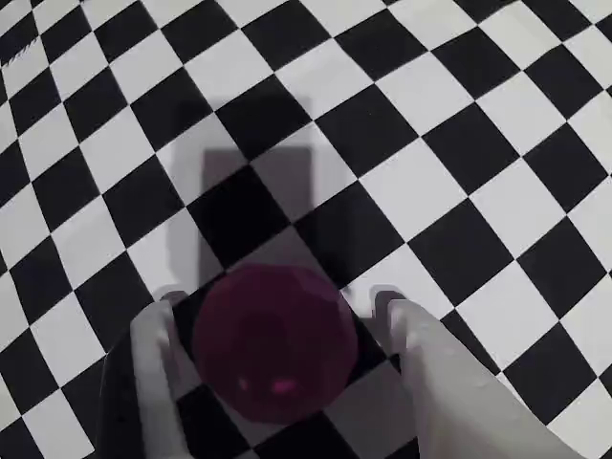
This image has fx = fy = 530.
Any idea how wide the pink ball @ [275, 345] is? No need to be exact.
32 mm, roughly.
Between the pink ball @ [275, 345] and the checkered mat @ [450, 201], what's the distance? No need to be exact.
I'd say 62 mm.
